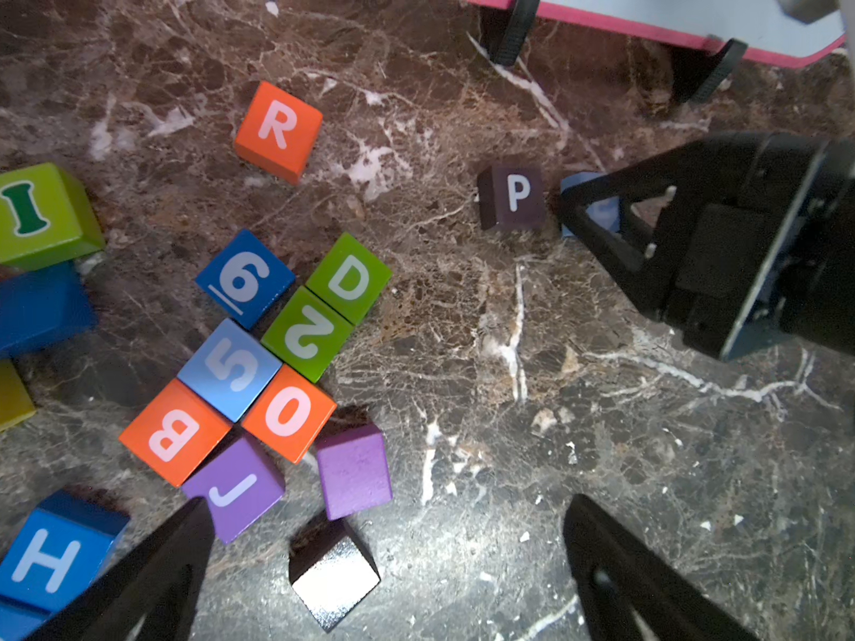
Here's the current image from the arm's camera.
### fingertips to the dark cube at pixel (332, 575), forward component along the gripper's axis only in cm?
2.9 cm

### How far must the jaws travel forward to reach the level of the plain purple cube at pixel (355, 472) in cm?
5.1 cm

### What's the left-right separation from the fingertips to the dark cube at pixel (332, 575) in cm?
left by 2.3 cm

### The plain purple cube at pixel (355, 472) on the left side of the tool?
yep

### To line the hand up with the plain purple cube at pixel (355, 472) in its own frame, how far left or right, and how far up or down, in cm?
left by 1.4 cm / down by 4.5 cm

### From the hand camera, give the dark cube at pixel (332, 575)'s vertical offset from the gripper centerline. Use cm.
down by 7.8 cm

